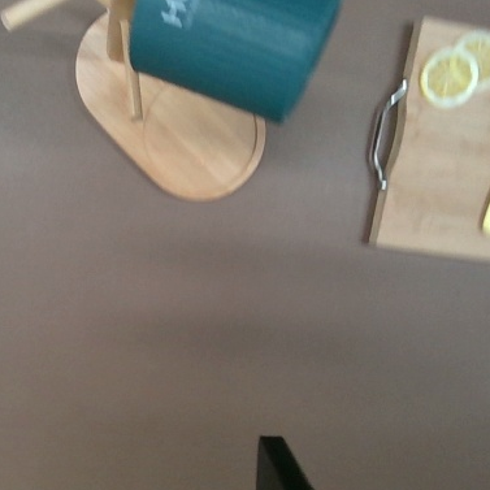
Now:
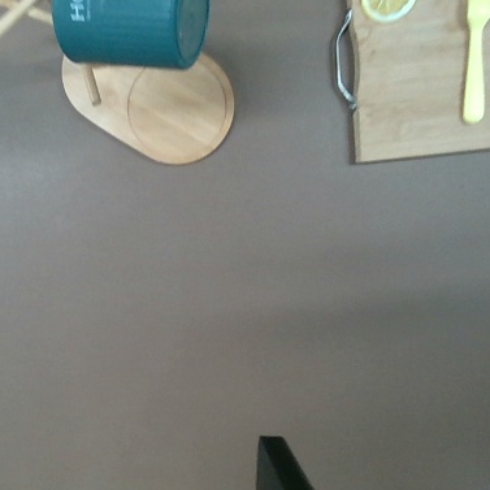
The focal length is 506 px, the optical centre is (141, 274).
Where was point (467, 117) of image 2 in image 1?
[485, 226]
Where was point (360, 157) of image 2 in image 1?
[375, 240]
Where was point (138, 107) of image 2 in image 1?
[157, 121]
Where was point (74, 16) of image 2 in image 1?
[168, 16]
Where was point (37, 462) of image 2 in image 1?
out of view
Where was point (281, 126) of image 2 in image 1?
[304, 185]
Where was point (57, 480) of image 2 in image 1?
out of view
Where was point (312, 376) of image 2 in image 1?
hidden
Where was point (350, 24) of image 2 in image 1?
[403, 96]
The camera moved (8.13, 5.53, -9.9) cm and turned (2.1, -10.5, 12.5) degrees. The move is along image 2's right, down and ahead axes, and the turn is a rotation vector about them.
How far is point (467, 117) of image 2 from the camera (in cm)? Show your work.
Same point in image 1: (485, 226)
Lens distortion: small
With the camera's turn undone = (485, 226) rotated by (-2.1, 10.5, -12.5) degrees = (617, 143)
Disparity in x = 617 - 467 = 150 px
Pixels from centre = 617 - 141 = 476 px
Depth = (focal length * move right - pixels from centre * move ahead) / disparity = (506 * 8.13 - 476 * (-9.9)) / 150 = (4113.78 - (-4712.4)) / 150 = 8826.18 / 150 = 58.8 cm
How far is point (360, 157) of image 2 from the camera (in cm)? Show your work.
Same point in image 1: (375, 240)
Lens distortion: small
With the camera's turn undone = (375, 240) rotated by (-2.1, 10.5, -12.5) degrees = (485, 190)
Disparity in x = 485 - 360 = 125 px
Pixels from centre = 485 - 141 = 344 px
Depth = (focal length * move right - pixels from centre * move ahead) / disparity = (506 * 8.13 - 344 * (-9.9)) / 125 = (4113.78 - (-3405.6)) / 125 = 7519.38 / 125 = 60.2 cm
